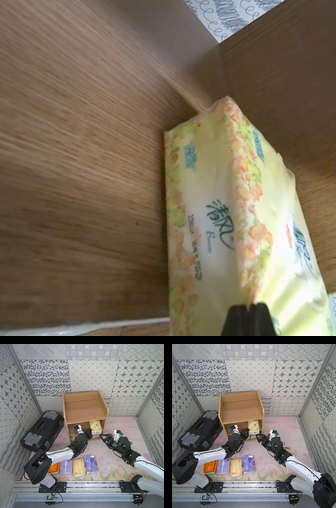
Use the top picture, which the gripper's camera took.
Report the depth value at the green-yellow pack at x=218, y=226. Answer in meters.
0.118 meters
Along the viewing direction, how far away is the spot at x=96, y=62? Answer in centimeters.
16.3 centimeters
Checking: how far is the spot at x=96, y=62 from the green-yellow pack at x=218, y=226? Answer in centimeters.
10.2 centimeters
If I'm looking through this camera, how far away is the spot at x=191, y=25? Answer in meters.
0.288 meters
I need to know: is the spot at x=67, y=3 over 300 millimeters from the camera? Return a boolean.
False
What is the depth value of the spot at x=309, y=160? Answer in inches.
8.4 inches
